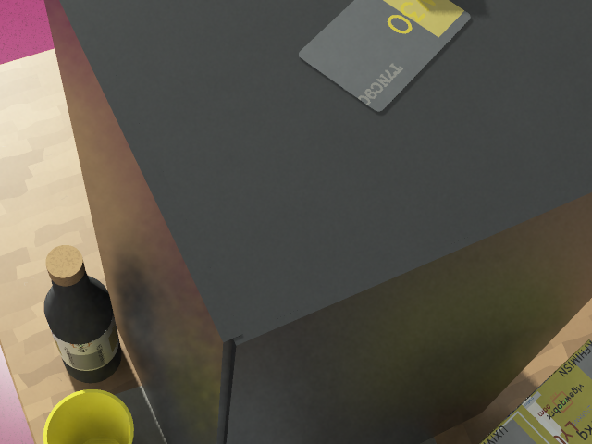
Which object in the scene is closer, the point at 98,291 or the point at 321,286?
the point at 321,286

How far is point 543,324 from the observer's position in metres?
0.700

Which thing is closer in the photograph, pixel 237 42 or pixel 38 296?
pixel 237 42

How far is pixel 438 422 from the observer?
0.885 meters

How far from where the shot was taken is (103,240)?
0.753 metres

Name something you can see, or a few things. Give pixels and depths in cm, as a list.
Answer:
- bottle (80, 317): 81.6 cm

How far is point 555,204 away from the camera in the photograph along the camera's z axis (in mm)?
450

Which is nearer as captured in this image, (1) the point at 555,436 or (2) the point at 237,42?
(2) the point at 237,42

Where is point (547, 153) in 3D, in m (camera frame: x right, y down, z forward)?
(0.126, -0.035, 0.464)

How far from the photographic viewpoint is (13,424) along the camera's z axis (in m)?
1.801

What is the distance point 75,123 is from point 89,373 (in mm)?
374

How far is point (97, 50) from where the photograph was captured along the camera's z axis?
0.467 metres

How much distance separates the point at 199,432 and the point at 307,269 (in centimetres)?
24.1

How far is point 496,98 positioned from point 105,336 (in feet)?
1.674

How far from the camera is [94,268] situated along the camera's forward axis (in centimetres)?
101.1

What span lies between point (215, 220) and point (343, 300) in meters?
0.070

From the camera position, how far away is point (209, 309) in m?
0.407

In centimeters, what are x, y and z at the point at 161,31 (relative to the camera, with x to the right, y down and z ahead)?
(-6.9, -9.8, 47.7)
